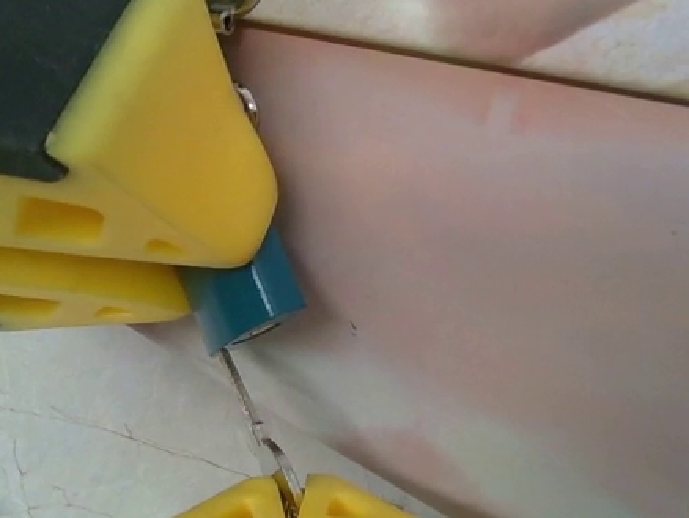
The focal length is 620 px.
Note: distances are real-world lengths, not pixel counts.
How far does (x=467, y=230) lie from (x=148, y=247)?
43 millimetres

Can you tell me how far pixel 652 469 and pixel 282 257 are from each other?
0.06m

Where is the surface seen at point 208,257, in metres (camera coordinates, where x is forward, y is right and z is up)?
(0.083, -0.019, 0.000)

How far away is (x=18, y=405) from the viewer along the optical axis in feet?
0.73

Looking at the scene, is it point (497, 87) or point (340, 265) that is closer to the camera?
point (497, 87)

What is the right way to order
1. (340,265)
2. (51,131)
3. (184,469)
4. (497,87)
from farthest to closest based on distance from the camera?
1. (184,469)
2. (340,265)
3. (497,87)
4. (51,131)

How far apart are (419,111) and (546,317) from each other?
0.03 m

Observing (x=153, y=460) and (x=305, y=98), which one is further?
(x=153, y=460)

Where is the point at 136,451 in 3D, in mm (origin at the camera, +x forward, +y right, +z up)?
(205, -72, -66)

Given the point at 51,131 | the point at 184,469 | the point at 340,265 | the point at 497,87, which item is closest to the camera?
the point at 51,131

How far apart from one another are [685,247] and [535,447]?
0.104ft

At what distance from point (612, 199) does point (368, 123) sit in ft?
0.11

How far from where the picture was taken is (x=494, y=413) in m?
0.09

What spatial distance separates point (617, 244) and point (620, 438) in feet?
0.08

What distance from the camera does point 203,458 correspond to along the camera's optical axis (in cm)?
20.1

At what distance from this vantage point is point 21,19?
59mm

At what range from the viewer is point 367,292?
3.82 inches

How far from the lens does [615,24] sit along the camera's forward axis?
0.07 metres

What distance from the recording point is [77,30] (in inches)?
2.48

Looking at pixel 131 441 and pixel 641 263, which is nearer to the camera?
pixel 641 263

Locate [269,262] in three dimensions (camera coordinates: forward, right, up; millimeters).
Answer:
(94, -12, -1)

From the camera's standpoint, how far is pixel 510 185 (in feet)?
0.27

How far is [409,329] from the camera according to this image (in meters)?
0.09
